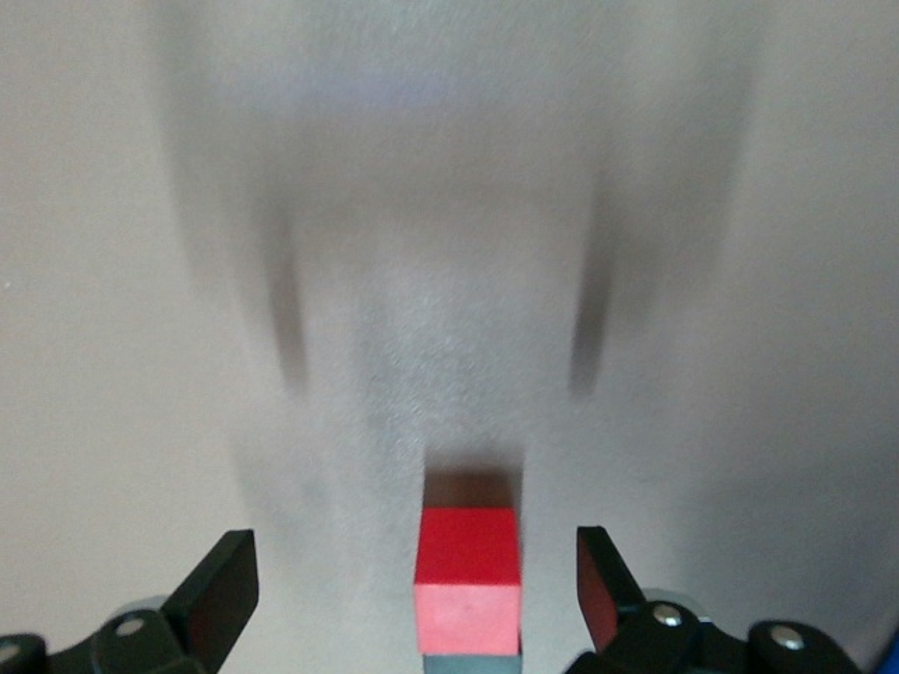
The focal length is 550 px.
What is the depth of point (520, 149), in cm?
14.9
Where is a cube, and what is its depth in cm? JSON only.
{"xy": [467, 565], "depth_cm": 18.0}
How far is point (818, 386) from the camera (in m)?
0.18
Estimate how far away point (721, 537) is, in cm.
20.9
